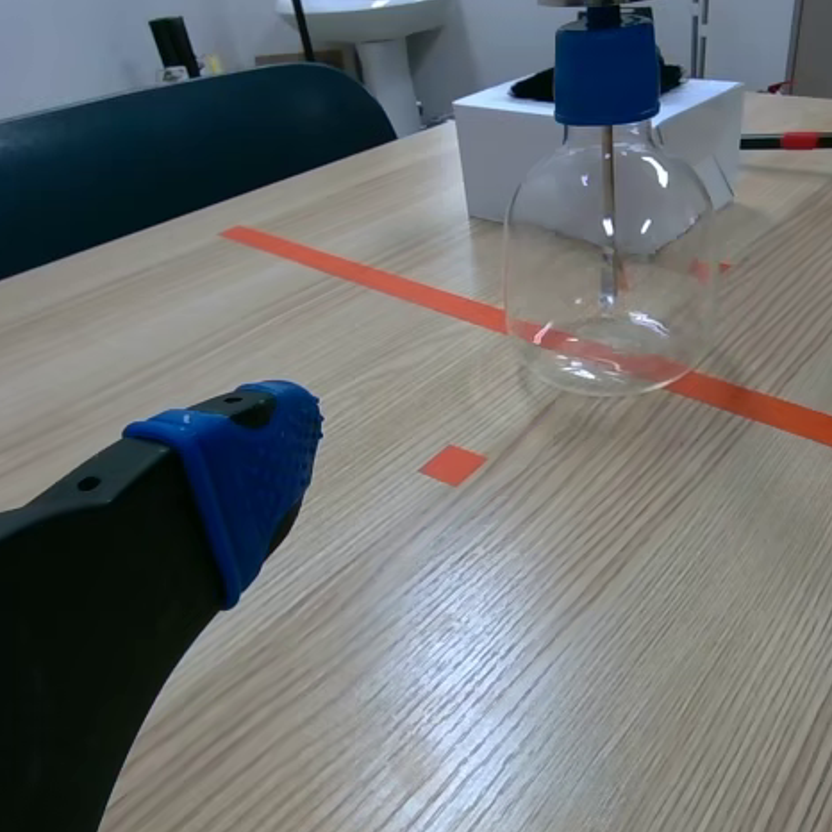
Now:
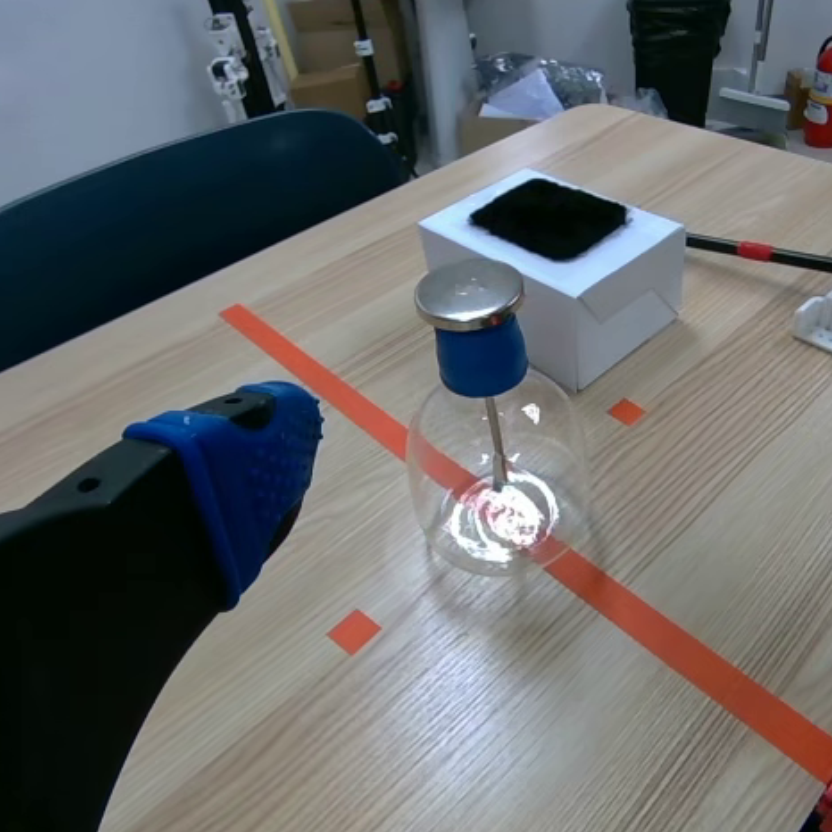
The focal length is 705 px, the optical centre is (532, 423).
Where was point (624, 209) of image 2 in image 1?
[677, 72]
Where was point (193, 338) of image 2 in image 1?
[192, 253]
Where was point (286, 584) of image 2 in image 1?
[353, 432]
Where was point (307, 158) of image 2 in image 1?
[300, 108]
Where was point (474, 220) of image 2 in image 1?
[516, 93]
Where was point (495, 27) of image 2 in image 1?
[442, 93]
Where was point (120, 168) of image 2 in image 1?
[98, 102]
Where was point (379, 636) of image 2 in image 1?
[486, 466]
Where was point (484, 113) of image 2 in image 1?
hidden
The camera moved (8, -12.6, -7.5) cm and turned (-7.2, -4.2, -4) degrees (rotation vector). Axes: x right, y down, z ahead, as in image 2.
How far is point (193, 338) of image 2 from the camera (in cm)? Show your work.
Same point in image 1: (192, 253)
Lens distortion: small
Corrected for the turn = (192, 253) rotated by (7.2, 4.2, 4) degrees = (257, 141)
Shift in y = 141 - 338 = -197 px
Pixels from centre = 141 - 423 = -282 px
Depth = (focal length · move down - pixels from centre · move ahead) / shift = (705 · (-12.6) - (-282) · (-7.5)) / (-197) = (-8883 - 2115) / (-197) = -10998 / (-197) = 55.8 cm
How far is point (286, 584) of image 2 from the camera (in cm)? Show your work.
Same point in image 1: (353, 432)
Lens distortion: small
Corrected for the turn = (353, 432) rotated by (7.2, 4.2, 4) degrees = (409, 333)
Shift in y = 333 - 584 = -251 px
Pixels from centre = 333 - 423 = -90 px
Depth = (focal length · move down - pixels from centre · move ahead) / shift = (705 · (-12.6) - (-90) · (-7.5)) / (-251) = (-8883 - 675) / (-251) = -9558 / (-251) = 38.1 cm
